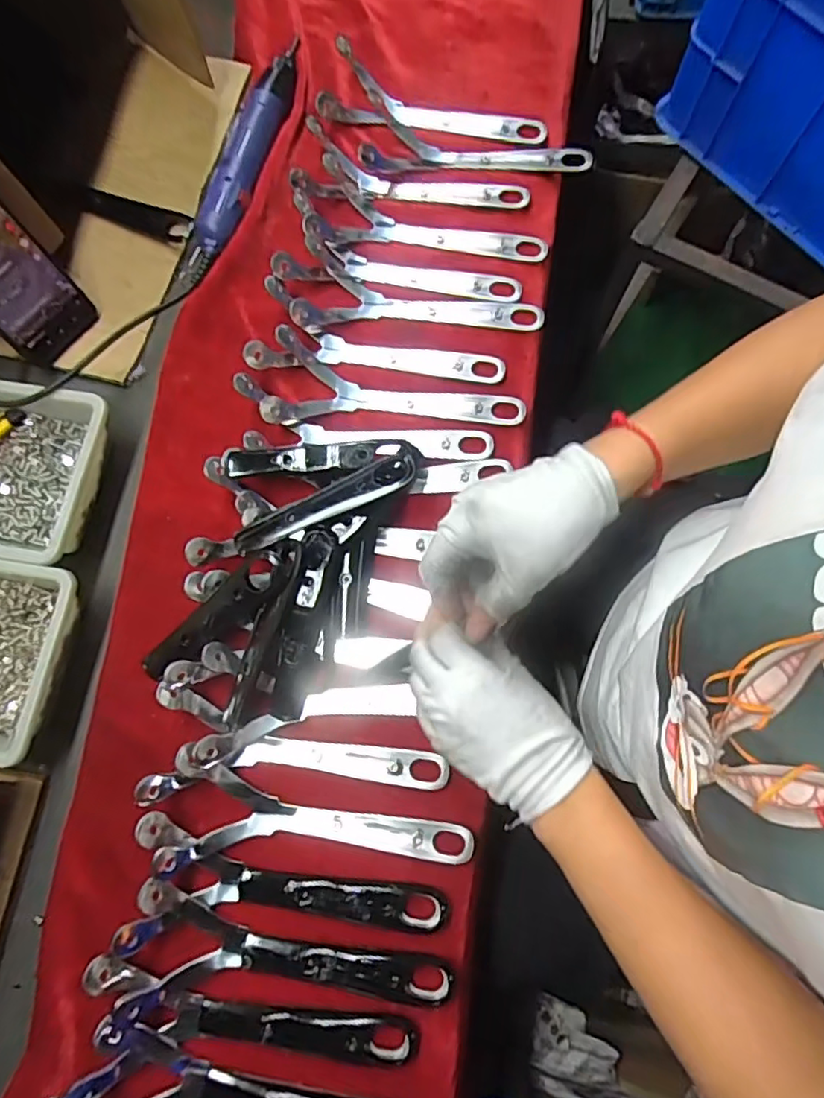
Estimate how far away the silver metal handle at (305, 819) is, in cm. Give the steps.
Opposite edges: (144, 778), (456, 865)
Physical size across the line of sight ~ 23.5 cm
Size in the image = sqrt((456 - 144)**2 + (865 - 778)**2) = 324 px
Focal length ~ 590 px
Depth = focal length * physical size / size in the image = 590 * 23.5 / 324 = 42.8 cm
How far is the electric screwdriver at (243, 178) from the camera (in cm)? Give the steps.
Opposite edges: (292, 44), (185, 284)
Physical size across the line of sight ~ 25.4 cm
Size in the image = sqrt((292 - 185)**2 + (284 - 44)**2) = 263 px
Depth = focal length * physical size / size in the image = 590 * 25.4 / 263 = 57.0 cm
